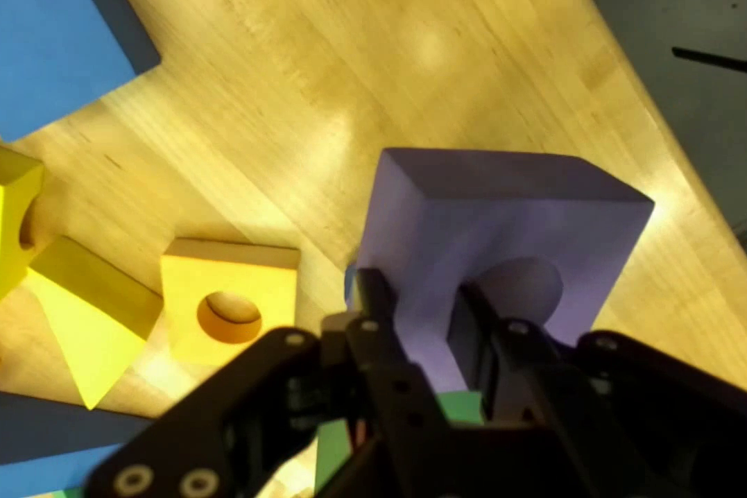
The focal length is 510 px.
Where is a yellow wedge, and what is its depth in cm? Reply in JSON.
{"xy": [93, 332], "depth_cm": 28.9}
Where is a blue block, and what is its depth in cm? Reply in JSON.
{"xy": [26, 62], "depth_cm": 21.8}
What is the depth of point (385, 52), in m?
0.247
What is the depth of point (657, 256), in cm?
28.6
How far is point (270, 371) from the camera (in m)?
0.106
